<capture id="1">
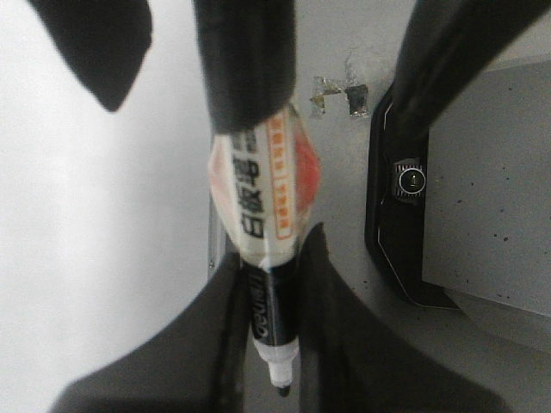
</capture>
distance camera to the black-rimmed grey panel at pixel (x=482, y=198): 639 mm
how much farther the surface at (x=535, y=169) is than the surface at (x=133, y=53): 439 mm
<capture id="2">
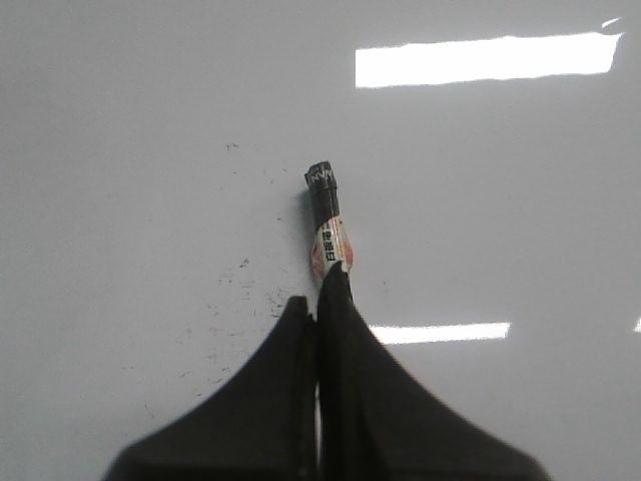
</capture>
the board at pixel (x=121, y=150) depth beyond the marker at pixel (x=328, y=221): 54 mm
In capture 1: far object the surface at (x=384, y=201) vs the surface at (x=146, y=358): the surface at (x=384, y=201)
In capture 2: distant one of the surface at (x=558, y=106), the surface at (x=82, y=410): the surface at (x=558, y=106)
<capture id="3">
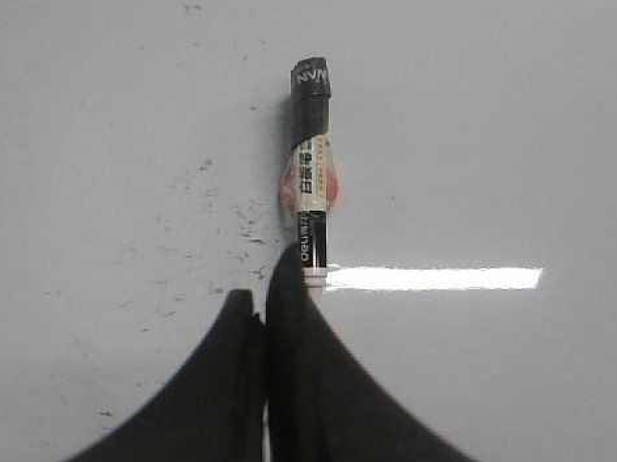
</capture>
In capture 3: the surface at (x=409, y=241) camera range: 342 mm
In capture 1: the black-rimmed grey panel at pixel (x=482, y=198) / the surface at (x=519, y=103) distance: 146 mm
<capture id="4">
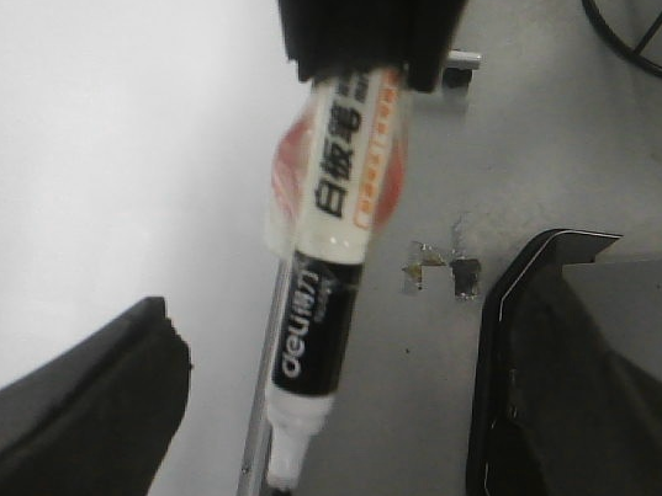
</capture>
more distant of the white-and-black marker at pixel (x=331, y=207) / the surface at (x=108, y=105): the surface at (x=108, y=105)
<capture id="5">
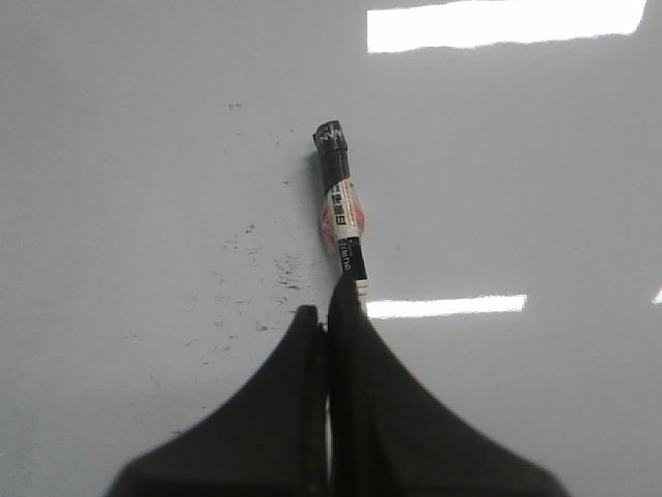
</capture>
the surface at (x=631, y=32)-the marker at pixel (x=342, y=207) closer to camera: the marker at pixel (x=342, y=207)
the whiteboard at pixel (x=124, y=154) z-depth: 354 mm
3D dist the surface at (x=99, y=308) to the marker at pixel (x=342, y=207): 171 mm
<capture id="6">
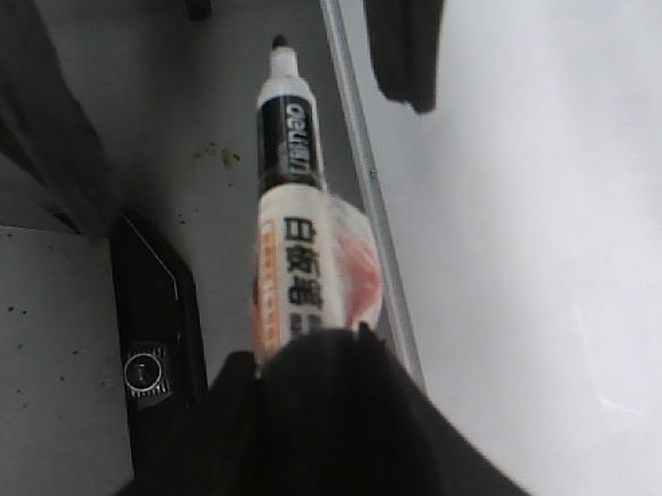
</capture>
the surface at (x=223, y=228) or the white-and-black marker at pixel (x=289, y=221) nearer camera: the white-and-black marker at pixel (x=289, y=221)
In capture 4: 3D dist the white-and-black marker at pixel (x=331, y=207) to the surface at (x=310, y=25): 35 mm
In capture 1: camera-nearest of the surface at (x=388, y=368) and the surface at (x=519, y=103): the surface at (x=388, y=368)
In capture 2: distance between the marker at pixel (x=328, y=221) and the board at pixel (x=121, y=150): 174 mm
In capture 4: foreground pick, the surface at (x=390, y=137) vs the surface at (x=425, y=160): the surface at (x=390, y=137)
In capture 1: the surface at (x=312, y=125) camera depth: 1023 mm
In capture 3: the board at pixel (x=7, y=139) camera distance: 339 mm
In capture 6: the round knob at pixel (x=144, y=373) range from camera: 902 mm
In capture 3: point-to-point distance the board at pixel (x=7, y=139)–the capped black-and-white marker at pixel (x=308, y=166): 165 mm
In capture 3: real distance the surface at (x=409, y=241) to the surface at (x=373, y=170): 42 mm
